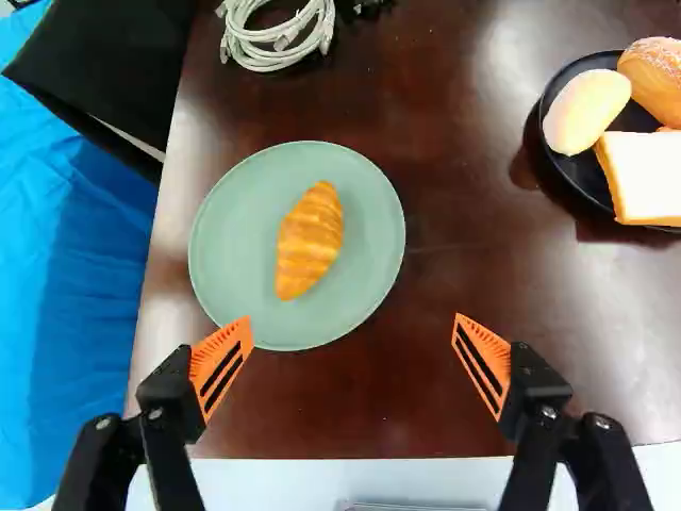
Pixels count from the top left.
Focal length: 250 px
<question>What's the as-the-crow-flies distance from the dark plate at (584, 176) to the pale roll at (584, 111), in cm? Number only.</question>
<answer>6.8</answer>
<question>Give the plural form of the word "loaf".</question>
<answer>Loaves</answer>
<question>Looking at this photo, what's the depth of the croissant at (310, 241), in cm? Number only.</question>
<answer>26.1</answer>
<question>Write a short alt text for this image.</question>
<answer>Two orange-tipped grippers reach toward a croissant on a green plate, with more bread on a dark plate nearby.</answer>
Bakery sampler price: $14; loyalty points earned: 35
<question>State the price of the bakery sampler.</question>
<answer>The bakery sampler costs $14.</answer>
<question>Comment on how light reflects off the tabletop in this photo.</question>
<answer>The glossy tabletop shows bright, hazy glare in places, especially toward the right side.</answer>
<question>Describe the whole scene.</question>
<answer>A glossy dark brown table holds a pale green plate with a croissant on it and a dark plate with several bread-like items. A coiled pale cable lies near the top, and bright blue material is visible on the left. Two black gripper arms with orange tips reach in from the bottom.</answer>
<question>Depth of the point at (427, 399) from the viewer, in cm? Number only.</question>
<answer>24.9</answer>
